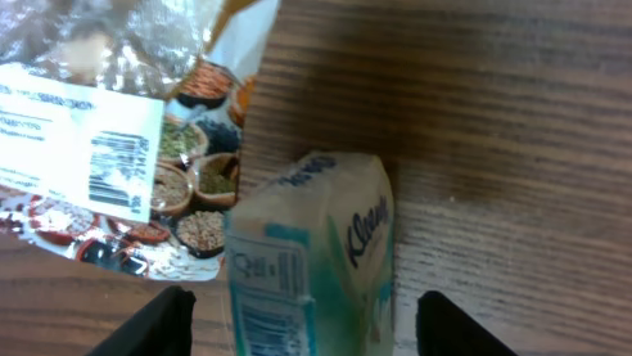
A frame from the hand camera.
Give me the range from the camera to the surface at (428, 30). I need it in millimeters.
110 millimeters.
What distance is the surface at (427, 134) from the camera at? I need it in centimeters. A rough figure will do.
12 centimeters.
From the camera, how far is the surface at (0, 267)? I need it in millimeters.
181 millimeters.
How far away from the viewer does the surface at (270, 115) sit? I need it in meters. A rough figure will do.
0.13 meters.
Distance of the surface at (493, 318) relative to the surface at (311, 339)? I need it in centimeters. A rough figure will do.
7 centimeters.
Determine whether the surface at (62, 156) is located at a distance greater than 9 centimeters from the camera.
Yep.
